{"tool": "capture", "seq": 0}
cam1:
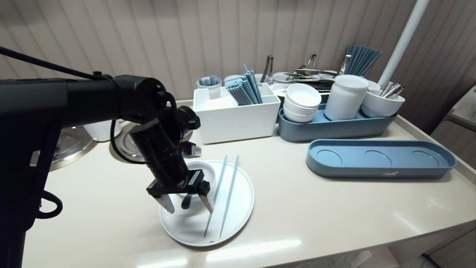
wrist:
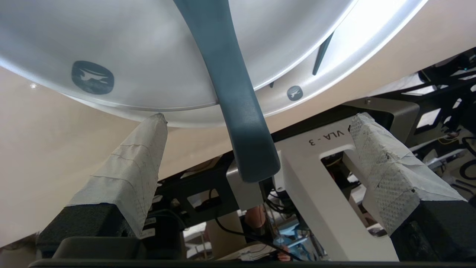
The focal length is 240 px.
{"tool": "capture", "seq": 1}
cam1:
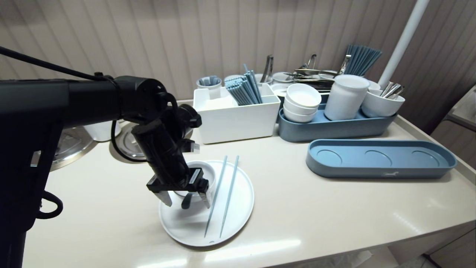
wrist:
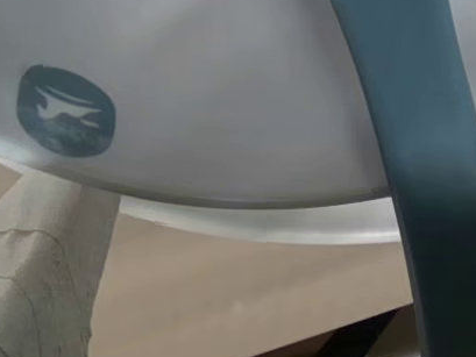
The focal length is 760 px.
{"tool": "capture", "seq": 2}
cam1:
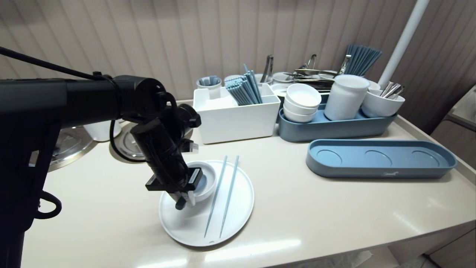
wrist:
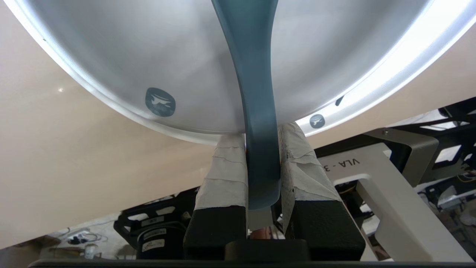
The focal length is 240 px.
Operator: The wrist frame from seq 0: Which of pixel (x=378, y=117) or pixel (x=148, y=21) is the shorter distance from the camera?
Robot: Pixel (x=148, y=21).
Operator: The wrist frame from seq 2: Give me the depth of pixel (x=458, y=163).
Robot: 17.6 inches.
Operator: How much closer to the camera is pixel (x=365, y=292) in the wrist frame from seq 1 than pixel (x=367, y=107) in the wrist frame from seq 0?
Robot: 6.1 inches.
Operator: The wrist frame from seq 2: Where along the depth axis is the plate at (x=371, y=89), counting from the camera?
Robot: 6.7 inches.
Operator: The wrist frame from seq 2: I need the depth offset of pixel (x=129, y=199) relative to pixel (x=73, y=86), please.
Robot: 3.6 inches.
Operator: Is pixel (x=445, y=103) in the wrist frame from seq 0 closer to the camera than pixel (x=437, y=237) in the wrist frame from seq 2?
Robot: Nope.
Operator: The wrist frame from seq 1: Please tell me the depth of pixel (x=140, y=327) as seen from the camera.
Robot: 10.1 inches.
